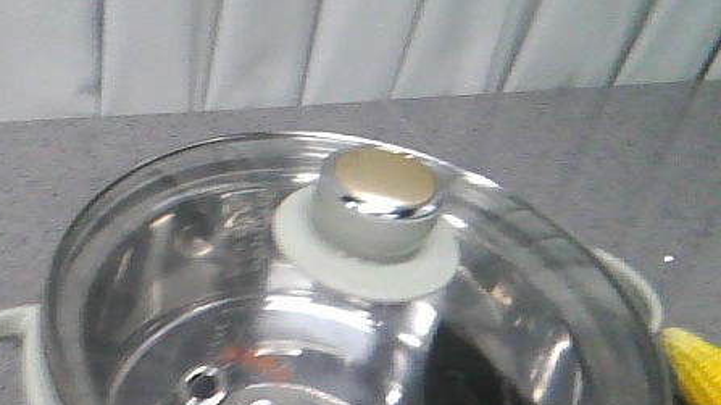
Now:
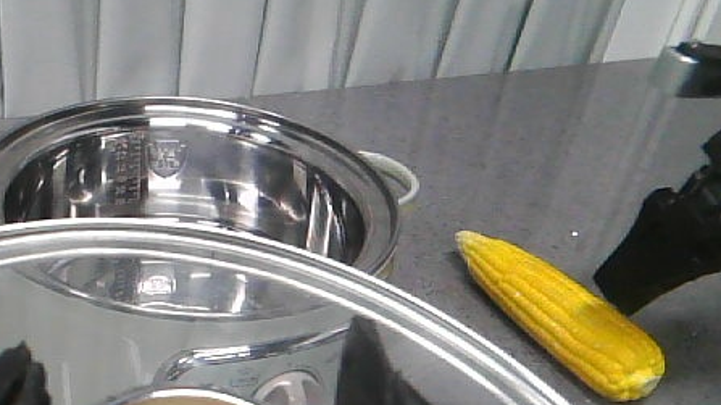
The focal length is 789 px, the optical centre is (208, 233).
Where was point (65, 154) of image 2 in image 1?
[170, 216]
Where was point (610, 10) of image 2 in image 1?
out of view
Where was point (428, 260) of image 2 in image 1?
hidden
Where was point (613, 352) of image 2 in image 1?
out of view
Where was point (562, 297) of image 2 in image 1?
out of view
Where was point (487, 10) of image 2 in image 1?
[695, 5]
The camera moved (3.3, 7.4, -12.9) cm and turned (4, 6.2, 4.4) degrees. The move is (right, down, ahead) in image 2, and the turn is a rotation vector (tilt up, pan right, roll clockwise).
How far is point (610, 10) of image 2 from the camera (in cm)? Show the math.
In image 1: out of view, so can't triangulate
Depth ≈ 108.2 cm
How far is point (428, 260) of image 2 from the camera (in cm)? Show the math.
In image 1: hidden, so can't triangulate
Depth ≈ 64.9 cm
